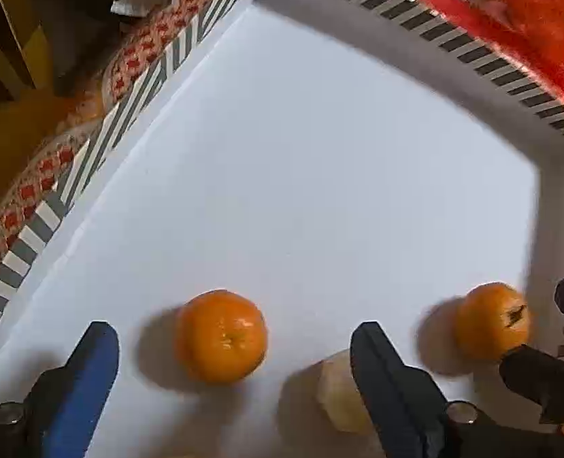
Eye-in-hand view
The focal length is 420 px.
How far is point (208, 444) from where the picture was taken? Use mm. No need to be exact.

138

At what distance from the camera does point (291, 207) appear? Use mm. No need to be exact.

177

For point (11, 165) and point (170, 208), how much farther from the camera is the first? Use mm. No need to be exact.

290

depth of point (326, 427)
Use mm. No need to be exact.

149

From point (170, 208), how far is point (116, 396)? Use mm. No need to be exact.

78

